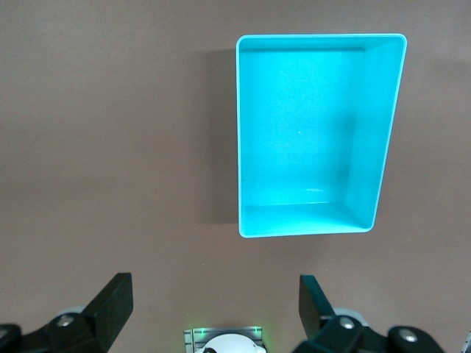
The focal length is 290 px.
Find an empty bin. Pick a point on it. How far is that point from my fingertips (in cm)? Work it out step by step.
Where the fingertips would meet: pixel (218, 281), depth ≈ 16.4 cm
Empty bin: pixel (302, 132), depth ≈ 54.1 cm
Ahead = object depth - fingertip depth = 54.1 - 16.4 = 37.7 cm
Right of the fingertips ≈ 13.4 cm
Down from the fingertips ≈ -14.5 cm
Distance = sqrt(ahead^2 + right^2 + down^2) = sqrt(37.7^2 + 13.4^2 + (-14.5)^2) = 42.6 cm
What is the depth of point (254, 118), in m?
0.526
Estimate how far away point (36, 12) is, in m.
0.446
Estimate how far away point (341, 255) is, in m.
0.646
